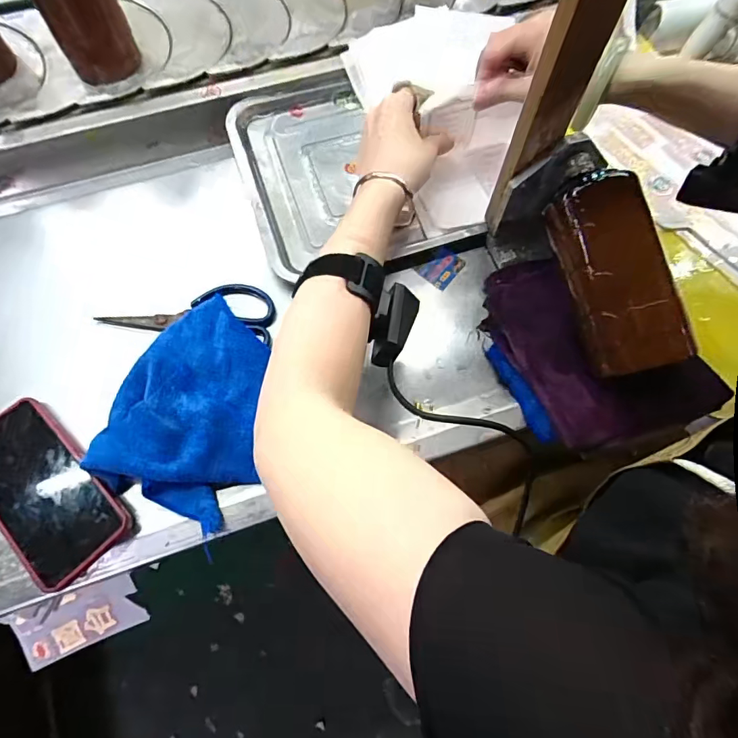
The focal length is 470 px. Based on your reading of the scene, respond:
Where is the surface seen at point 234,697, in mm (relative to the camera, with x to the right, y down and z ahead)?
(-279, 680, 967)

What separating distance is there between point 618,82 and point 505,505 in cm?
40.6

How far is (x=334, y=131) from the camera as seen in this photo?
559 mm

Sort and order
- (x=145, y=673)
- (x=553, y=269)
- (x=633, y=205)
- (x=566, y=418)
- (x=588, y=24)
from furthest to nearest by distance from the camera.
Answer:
(x=145, y=673)
(x=553, y=269)
(x=566, y=418)
(x=633, y=205)
(x=588, y=24)

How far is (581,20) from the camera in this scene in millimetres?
315

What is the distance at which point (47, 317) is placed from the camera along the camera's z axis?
51.1 cm

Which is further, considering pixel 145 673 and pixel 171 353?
pixel 145 673

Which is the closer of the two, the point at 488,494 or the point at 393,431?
the point at 393,431

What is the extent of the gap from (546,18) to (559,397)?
13.36 inches

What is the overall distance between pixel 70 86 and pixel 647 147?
0.696 meters

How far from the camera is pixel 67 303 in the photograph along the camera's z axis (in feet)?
1.705

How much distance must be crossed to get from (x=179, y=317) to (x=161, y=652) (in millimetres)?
817

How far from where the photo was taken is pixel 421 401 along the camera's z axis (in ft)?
1.483

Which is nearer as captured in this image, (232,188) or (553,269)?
(553,269)

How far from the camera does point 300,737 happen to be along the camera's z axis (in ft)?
3.117

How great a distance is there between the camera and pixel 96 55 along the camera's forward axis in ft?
1.782

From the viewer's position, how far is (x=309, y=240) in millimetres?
509

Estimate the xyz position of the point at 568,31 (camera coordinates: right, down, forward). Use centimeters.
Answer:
(13.7, -23.2, 32.2)

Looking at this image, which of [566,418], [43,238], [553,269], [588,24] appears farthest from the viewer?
[43,238]

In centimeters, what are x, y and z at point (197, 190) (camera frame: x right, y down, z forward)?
(-20.4, -21.2, 55.4)

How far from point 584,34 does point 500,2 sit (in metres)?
0.395

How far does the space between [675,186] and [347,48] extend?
42.1 centimetres

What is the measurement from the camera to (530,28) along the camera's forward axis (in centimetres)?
41.6
